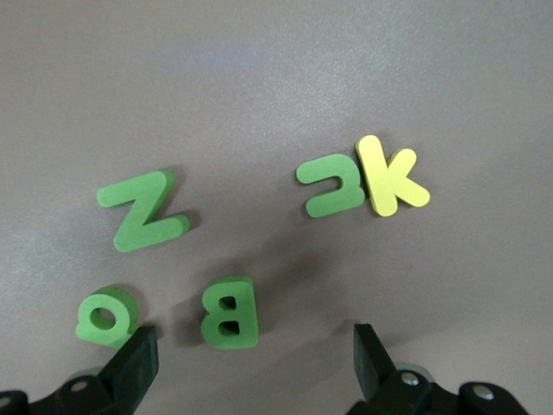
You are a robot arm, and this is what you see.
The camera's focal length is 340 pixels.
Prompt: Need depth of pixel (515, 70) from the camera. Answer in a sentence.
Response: Measured from the camera, pixel (515, 70) is 5.2 inches away.

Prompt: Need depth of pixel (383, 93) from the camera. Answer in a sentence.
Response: Measured from the camera, pixel (383, 93) is 5.3 inches away.

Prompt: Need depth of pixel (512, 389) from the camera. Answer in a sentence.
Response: Measured from the camera, pixel (512, 389) is 6.1 inches away.

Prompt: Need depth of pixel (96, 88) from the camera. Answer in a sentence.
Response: Measured from the camera, pixel (96, 88) is 5.5 inches away.

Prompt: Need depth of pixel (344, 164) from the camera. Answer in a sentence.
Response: Measured from the camera, pixel (344, 164) is 5.2 inches away.

